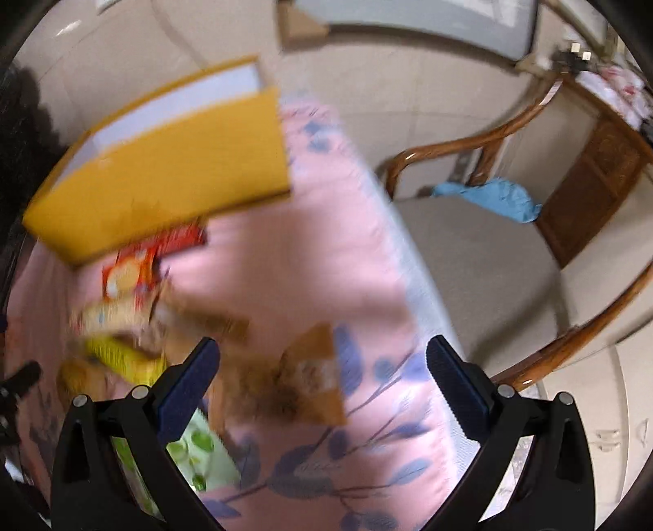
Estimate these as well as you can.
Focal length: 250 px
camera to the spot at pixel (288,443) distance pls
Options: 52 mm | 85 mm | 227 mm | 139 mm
139 mm
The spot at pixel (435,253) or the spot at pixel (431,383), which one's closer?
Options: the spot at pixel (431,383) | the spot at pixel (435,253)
the spot at pixel (431,383)
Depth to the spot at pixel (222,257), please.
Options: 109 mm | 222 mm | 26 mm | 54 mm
222 mm
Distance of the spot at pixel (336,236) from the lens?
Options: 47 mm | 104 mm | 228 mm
228 mm
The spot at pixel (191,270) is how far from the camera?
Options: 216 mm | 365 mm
216 mm
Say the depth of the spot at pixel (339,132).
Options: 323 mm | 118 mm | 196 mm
323 mm
